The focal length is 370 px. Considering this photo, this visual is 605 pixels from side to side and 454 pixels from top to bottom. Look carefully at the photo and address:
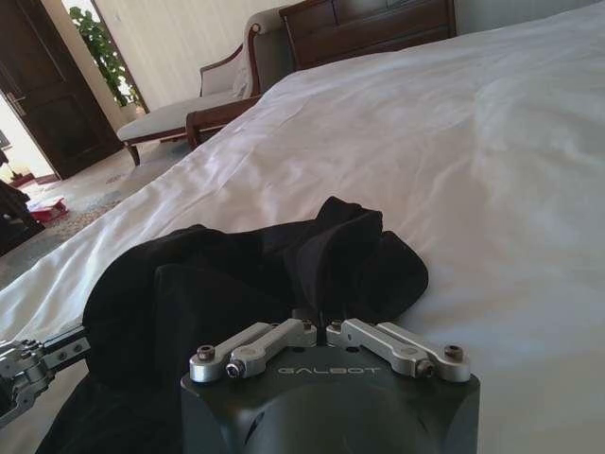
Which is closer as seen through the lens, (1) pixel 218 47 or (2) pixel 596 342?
(2) pixel 596 342

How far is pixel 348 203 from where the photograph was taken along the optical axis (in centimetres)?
28.5

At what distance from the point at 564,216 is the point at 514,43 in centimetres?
69.2

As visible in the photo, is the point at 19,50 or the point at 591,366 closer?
the point at 591,366

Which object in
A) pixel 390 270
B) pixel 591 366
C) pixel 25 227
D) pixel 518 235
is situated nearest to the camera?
pixel 591 366

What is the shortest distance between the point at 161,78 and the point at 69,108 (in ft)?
4.05

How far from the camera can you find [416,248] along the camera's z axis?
0.33 meters

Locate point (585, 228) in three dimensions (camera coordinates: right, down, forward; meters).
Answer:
(0.230, -0.002, 0.292)

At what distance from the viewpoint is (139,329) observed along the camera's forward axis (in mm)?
289

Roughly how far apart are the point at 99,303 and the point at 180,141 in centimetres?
403.6

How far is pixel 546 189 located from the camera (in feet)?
1.13

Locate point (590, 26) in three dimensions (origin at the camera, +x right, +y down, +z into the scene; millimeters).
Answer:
(600, -417, 752)

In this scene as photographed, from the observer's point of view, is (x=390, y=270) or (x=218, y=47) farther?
(x=218, y=47)

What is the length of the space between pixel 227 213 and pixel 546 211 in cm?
36.4

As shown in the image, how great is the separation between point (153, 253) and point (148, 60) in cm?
414.1

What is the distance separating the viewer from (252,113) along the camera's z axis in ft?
3.56

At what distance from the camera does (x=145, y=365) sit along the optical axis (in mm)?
282

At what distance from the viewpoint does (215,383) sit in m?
0.13

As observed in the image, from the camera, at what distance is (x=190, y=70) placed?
12.046ft

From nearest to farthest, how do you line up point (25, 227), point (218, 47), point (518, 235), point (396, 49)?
1. point (518, 235)
2. point (396, 49)
3. point (25, 227)
4. point (218, 47)

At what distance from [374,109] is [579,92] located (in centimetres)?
32.3

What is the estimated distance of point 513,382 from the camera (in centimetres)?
21.2

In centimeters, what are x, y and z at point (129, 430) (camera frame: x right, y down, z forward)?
(-9.8, 11.8, 21.5)
